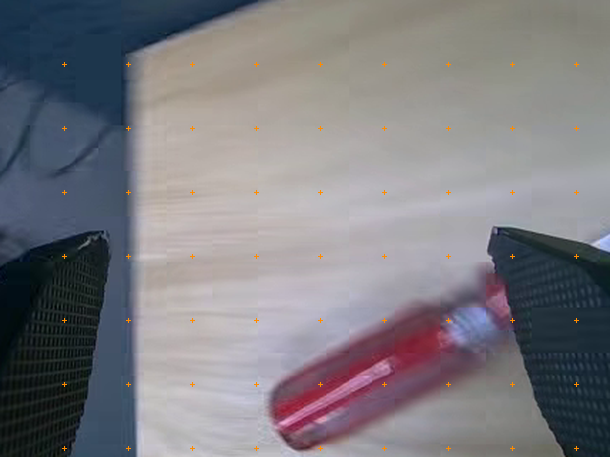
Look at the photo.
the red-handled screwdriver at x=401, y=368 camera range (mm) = 177
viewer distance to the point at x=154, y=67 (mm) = 276
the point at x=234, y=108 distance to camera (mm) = 247
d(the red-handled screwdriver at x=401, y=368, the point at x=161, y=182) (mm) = 142
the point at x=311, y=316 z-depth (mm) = 212
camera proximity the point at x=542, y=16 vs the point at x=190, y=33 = point at x=542, y=16
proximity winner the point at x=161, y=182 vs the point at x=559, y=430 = point at x=559, y=430
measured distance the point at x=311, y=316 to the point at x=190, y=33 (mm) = 152
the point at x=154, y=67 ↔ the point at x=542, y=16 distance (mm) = 177
